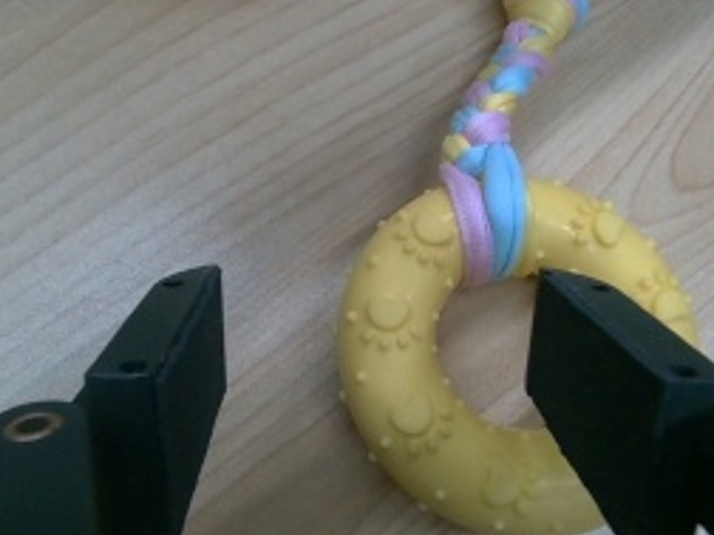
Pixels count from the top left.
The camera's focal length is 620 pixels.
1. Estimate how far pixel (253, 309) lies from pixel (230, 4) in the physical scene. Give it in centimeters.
~8.2 centimeters
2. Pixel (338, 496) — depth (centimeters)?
~12.4 centimeters
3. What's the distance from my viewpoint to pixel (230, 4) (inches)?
~6.3 inches
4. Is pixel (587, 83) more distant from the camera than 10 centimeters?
Yes
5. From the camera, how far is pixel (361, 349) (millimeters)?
~116 millimeters
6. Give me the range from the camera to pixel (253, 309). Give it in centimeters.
~13.4 centimeters
